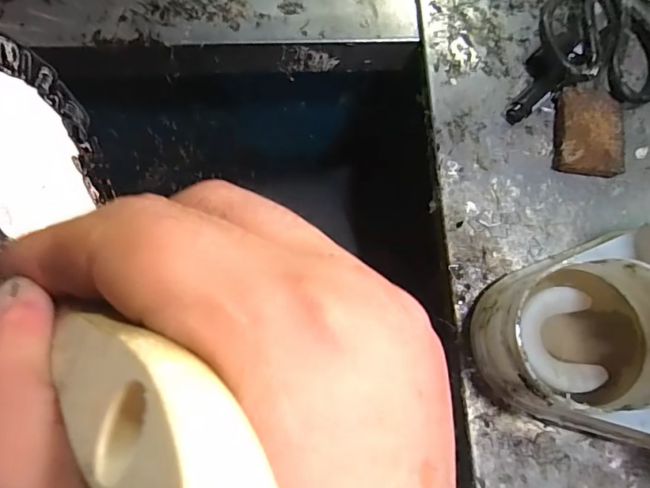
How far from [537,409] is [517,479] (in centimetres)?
4.9

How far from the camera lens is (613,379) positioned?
296mm

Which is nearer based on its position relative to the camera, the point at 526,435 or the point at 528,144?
the point at 526,435

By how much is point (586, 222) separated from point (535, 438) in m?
0.164

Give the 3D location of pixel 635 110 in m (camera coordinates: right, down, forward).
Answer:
(0.255, -0.110, 0.373)

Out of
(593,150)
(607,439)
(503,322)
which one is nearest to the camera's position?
(503,322)

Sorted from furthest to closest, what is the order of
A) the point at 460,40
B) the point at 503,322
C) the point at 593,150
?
the point at 460,40
the point at 593,150
the point at 503,322

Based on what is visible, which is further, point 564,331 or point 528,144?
point 528,144

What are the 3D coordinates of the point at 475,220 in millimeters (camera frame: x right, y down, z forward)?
(115, -18, 346)

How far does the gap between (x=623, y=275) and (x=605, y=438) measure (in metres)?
0.119

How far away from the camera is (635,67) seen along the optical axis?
38.6 centimetres

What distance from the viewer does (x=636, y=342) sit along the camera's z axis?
11.70 inches

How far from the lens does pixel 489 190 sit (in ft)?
1.157

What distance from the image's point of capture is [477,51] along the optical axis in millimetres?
384

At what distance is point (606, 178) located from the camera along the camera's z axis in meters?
0.357

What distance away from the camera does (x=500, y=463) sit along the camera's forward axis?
0.302 metres

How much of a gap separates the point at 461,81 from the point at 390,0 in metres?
0.101

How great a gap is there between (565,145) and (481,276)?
0.396 feet

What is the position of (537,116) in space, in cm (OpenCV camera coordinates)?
(17.3, -10.3, 36.9)

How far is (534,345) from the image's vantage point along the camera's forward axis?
0.926ft

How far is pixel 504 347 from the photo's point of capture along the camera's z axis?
0.907ft
